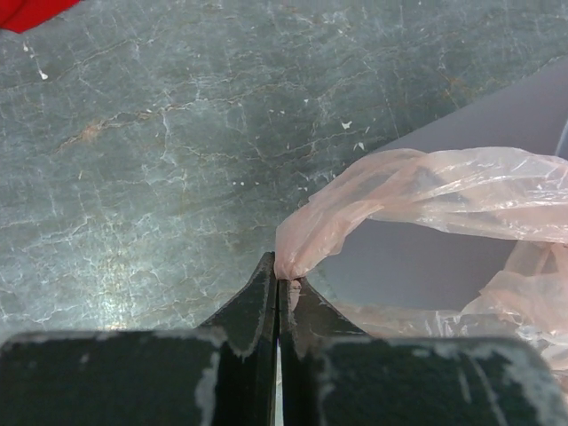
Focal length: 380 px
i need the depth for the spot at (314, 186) about 369 millimeters
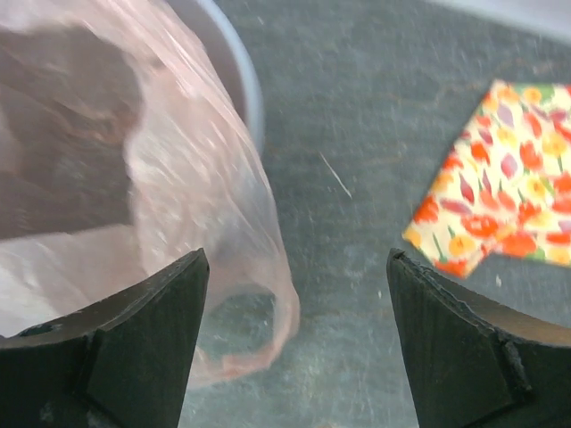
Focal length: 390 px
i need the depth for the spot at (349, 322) about 430 millimeters
